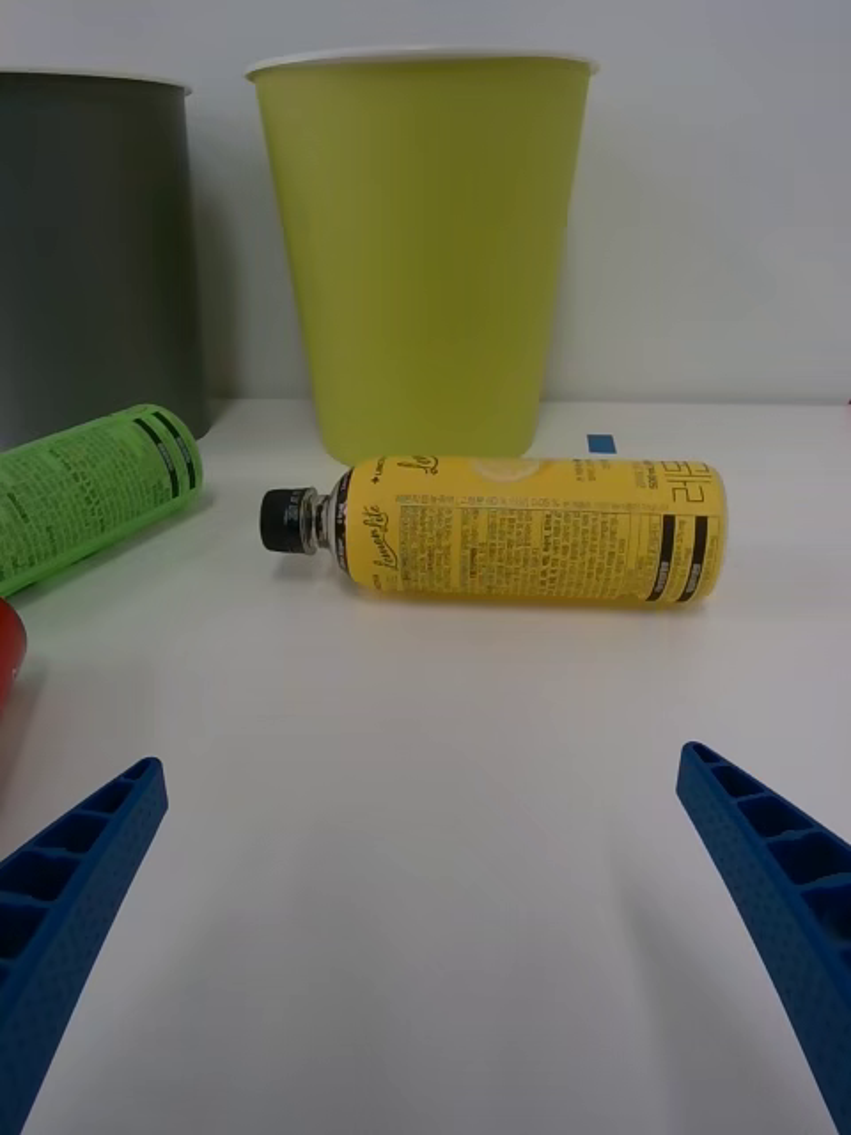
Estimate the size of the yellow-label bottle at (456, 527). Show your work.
Physical span ≈ 20.5 cm
Endpoints: (260, 522), (725, 536)
Apparent span = √((725 − 260)² + (536 − 522)²) = 465 px
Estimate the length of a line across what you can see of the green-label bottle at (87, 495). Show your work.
Physical span ≈ 6.2 cm
Endpoints: (59, 434), (110, 546)
Apparent span = √((110 − 59)² + (546 − 434)²) = 123 px
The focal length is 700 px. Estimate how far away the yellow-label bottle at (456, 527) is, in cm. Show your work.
Depth = focal length × physical span / apparent span = 700 × 20.5 / 465 = 30.9 cm
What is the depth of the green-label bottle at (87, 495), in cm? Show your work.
Depth = focal length × physical span / apparent span = 700 × 6.2 / 123 = 35.3 cm
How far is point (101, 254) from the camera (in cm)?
42.5
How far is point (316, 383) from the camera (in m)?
0.470
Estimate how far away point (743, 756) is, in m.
0.244
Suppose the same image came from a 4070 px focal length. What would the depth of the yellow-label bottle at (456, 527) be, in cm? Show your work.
Depth = focal length × physical span / apparent span = 4070 × 20.5 / 465 = 179.4 cm
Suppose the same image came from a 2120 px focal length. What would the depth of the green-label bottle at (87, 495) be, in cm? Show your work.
Depth = focal length × physical span / apparent span = 2120 × 6.2 / 123 = 106.9 cm
